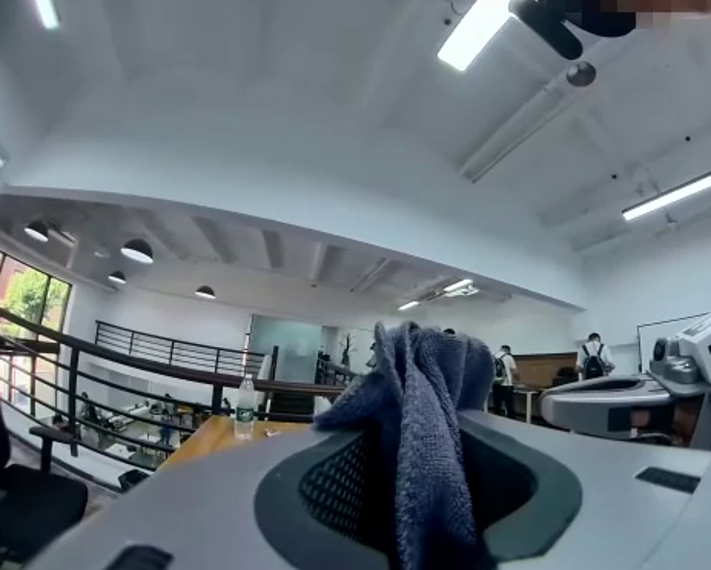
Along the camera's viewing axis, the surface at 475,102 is 1.8 meters out.
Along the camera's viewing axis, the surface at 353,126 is 2.2 meters out.
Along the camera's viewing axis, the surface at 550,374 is 3.1 meters out.
